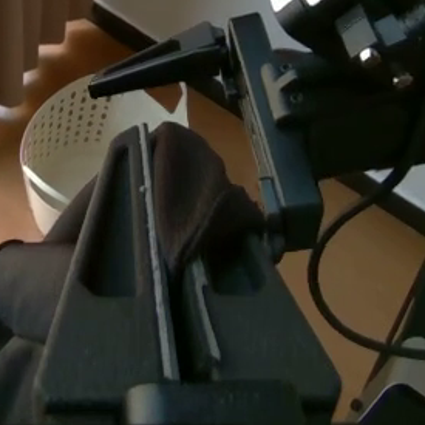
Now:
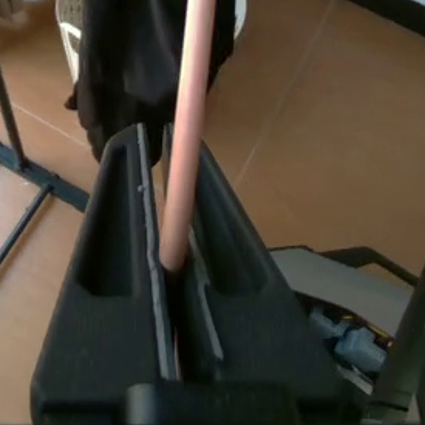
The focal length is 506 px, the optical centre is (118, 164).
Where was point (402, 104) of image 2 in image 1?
[328, 253]
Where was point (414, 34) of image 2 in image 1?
[343, 188]
